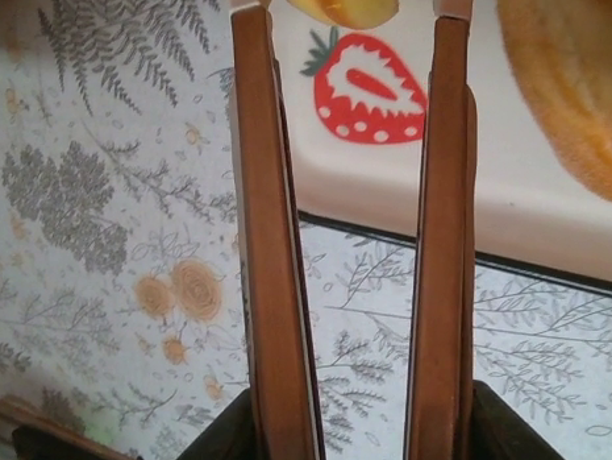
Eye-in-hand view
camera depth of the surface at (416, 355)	0.079 m
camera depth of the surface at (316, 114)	0.237 m
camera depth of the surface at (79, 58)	0.320 m
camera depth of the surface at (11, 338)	0.462 m
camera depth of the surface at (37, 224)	0.392 m
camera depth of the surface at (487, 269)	0.217 m
